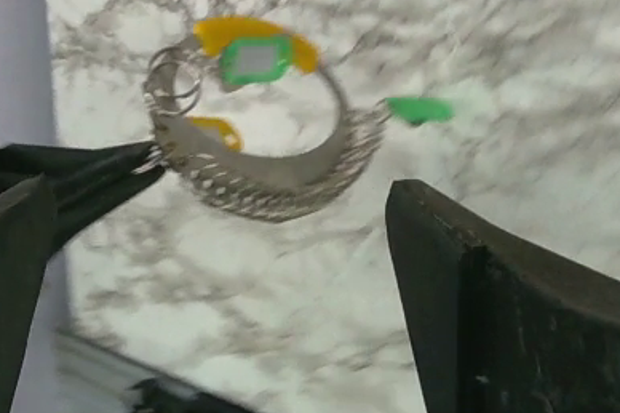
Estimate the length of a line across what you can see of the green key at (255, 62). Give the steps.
Physical span ≈ 2.1 cm
Opposite edges: (254, 36), (257, 81)
Span in pixels = √((257 − 254)² + (81 − 36)²) = 45 px
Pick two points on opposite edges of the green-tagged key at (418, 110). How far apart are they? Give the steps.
Physical span ≈ 4.1 cm
Opposite edges: (390, 110), (453, 110)
Span in pixels = 453 − 390 = 63 px
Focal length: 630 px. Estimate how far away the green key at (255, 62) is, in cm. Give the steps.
Distance from the camera = focal length × physical span / span in pixels = 630 × 2.1 / 45 = 29.4 cm
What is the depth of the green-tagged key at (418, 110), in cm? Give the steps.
Distance from the camera = focal length × physical span / span in pixels = 630 × 4.1 / 63 = 41.0 cm
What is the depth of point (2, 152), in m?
0.283
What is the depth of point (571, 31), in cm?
34.5
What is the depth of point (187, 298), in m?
0.613
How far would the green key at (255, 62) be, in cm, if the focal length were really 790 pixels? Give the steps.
Distance from the camera = focal length × physical span / span in pixels = 790 × 2.1 / 45 = 36.9 cm
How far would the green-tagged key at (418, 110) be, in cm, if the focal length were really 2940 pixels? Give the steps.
Distance from the camera = focal length × physical span / span in pixels = 2940 × 4.1 / 63 = 191.3 cm
